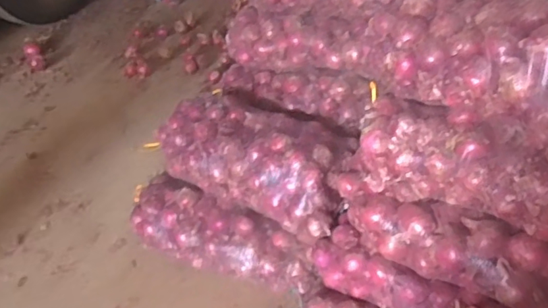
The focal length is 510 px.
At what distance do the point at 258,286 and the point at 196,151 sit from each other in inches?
20.58

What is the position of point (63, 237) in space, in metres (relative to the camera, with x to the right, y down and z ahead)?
(-0.809, 0.323, 1.958)

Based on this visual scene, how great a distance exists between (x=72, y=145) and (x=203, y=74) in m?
0.823

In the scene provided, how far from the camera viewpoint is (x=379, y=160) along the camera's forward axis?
1.319m

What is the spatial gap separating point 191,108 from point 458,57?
103.5cm

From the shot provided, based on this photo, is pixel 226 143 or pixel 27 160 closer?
pixel 226 143

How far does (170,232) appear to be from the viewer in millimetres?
1824

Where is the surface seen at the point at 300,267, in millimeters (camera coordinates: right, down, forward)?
(88, 383, 1717)

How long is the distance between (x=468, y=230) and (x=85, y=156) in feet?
5.672

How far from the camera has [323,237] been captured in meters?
1.562

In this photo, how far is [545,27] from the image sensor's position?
1026mm

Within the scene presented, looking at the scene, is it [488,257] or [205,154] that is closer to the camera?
[488,257]

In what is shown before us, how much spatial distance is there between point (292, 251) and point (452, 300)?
1.892ft

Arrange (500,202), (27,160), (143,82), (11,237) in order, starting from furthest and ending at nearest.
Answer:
(143,82) → (27,160) → (11,237) → (500,202)

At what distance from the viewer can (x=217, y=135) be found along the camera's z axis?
1.780 meters

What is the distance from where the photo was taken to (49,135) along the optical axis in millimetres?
2399

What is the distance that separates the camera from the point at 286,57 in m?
2.033

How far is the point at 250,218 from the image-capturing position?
1.825m

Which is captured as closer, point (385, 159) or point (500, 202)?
point (500, 202)

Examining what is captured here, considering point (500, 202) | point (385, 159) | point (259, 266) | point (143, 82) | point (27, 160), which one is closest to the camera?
point (500, 202)

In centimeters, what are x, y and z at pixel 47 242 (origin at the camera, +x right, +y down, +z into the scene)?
(-86.2, 33.7, 194.0)

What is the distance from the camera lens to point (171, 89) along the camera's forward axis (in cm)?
278.6

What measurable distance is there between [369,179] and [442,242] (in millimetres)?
256
